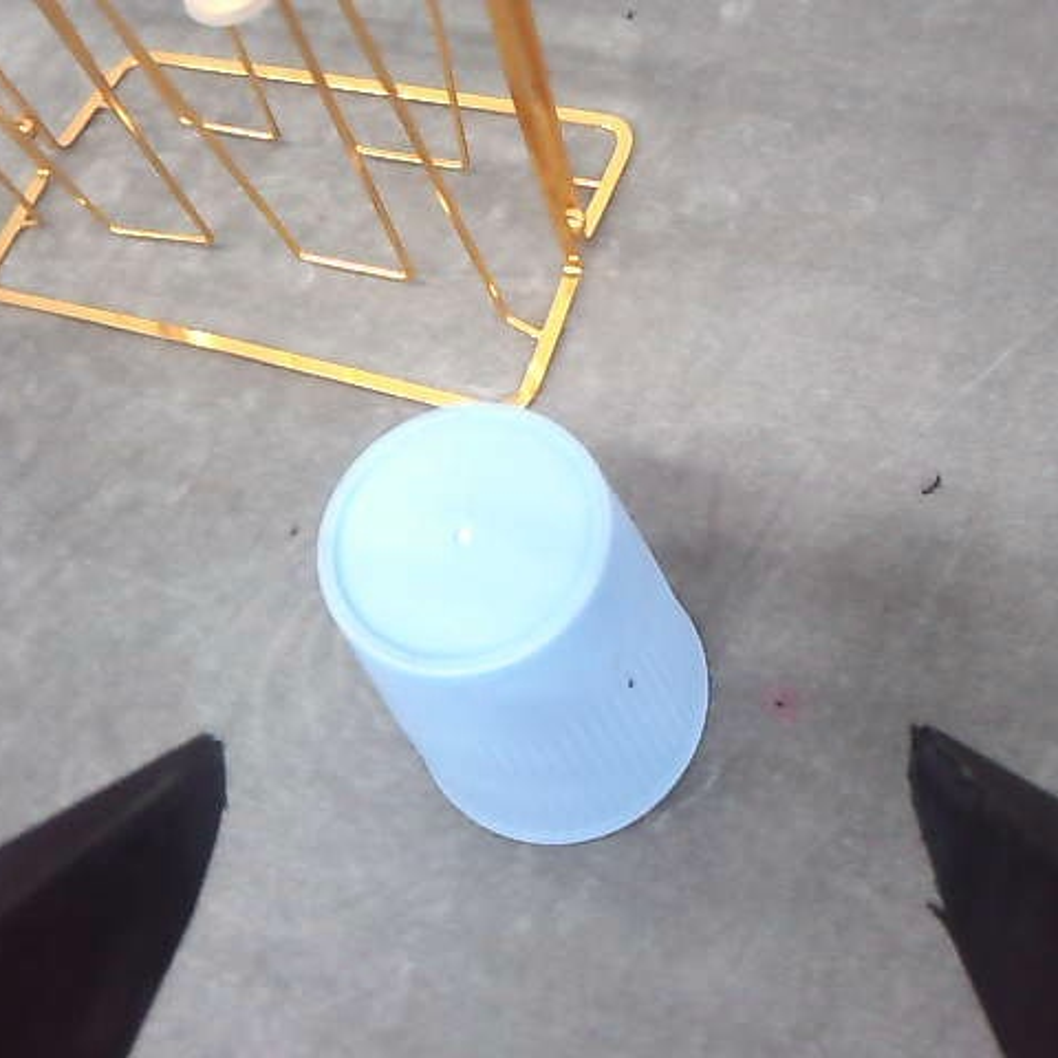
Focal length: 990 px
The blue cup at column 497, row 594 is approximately 61 mm in width.
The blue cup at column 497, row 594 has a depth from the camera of 178 mm.
